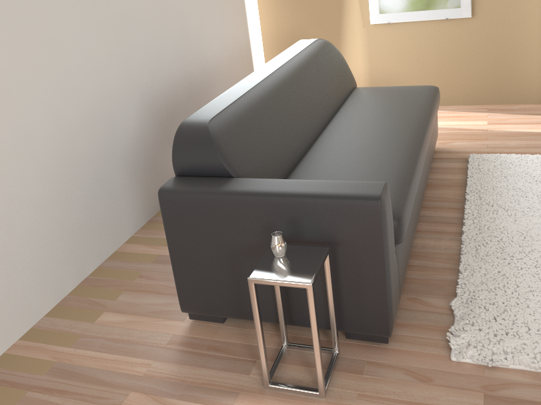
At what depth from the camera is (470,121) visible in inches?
180

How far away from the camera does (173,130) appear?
386 cm

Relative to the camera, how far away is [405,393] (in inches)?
84.1

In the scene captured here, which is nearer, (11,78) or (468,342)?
(468,342)

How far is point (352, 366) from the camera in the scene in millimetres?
2286

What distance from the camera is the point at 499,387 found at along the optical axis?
6.92 feet

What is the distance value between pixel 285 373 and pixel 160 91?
81.6 inches

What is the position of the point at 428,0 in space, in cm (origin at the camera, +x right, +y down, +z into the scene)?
(129, -164, 463)

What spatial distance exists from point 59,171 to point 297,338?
1393 mm

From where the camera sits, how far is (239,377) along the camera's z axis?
2308 millimetres

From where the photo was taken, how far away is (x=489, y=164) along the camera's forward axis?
3703 millimetres

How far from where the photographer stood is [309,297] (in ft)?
6.53

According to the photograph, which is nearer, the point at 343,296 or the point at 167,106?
the point at 343,296

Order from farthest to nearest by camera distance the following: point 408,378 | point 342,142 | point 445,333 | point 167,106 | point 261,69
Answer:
point 167,106
point 261,69
point 342,142
point 445,333
point 408,378

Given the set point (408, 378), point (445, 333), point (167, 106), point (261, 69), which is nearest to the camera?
point (408, 378)

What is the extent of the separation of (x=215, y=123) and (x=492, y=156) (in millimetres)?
2121

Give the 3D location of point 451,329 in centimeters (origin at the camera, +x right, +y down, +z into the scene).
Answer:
(71, 49, 238)

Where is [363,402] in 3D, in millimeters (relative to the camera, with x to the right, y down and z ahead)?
(321, 684, 2121)

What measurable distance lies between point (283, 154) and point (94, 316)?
1.15 m

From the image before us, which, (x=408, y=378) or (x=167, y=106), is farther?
(x=167, y=106)

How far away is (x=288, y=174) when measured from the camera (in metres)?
2.78

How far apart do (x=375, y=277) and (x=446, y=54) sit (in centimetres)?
319

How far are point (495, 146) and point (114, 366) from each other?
9.50 feet
